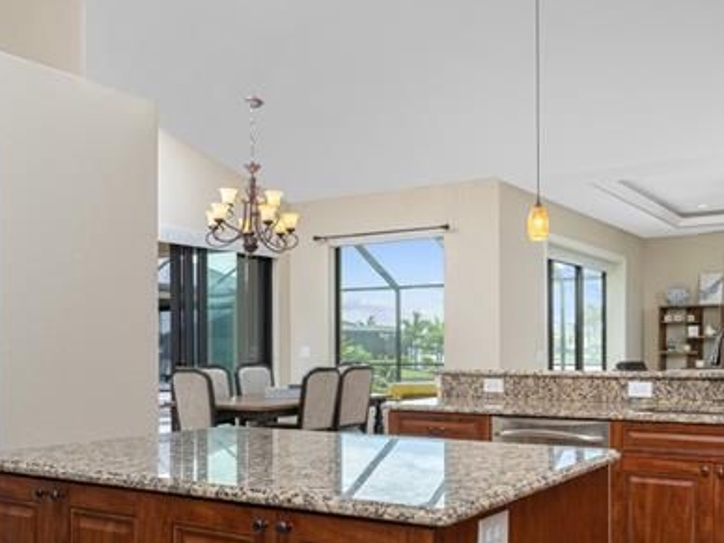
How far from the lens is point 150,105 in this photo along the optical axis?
4255 mm

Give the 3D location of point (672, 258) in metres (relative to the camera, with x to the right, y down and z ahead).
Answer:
(4.47, -0.17, 10.37)

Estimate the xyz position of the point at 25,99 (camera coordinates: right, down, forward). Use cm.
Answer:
(-142, -73, 375)

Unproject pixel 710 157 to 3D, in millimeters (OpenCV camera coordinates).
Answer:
(3047, -975, 6330)

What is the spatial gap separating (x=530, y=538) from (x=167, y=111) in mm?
5781

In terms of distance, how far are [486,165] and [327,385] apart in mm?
2604

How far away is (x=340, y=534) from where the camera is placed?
57.5 inches

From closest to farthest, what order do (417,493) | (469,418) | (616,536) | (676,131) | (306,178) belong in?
(417,493) < (616,536) < (469,418) < (676,131) < (306,178)

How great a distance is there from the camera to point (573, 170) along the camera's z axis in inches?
274

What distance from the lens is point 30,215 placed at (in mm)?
3721

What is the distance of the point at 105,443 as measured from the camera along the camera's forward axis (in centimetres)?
238

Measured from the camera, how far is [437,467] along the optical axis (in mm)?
1798

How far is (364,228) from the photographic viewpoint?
8259mm

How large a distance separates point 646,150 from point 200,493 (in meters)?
5.67

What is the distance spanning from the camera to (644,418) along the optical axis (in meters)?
3.02

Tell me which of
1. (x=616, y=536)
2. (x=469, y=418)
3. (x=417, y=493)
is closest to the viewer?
(x=417, y=493)

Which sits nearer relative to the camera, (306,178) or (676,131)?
(676,131)

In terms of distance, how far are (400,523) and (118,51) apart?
534cm

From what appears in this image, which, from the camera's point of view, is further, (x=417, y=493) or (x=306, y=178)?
(x=306, y=178)

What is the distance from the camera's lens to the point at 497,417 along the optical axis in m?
3.50

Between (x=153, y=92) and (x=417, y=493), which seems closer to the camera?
(x=417, y=493)

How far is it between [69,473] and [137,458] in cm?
20

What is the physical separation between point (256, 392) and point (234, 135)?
90.0 inches
